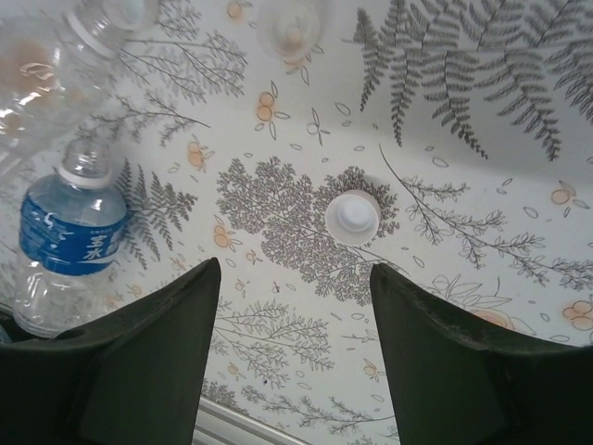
Gripper fingertips to the blue-label bottle at x=69, y=236, straight line: more than 5 inches? Return a boolean.

True

Given a maximum fingertip travel of 2 inches, is the small whitish cap at x=352, y=216 out of reach of the gripper? Return a boolean.

True

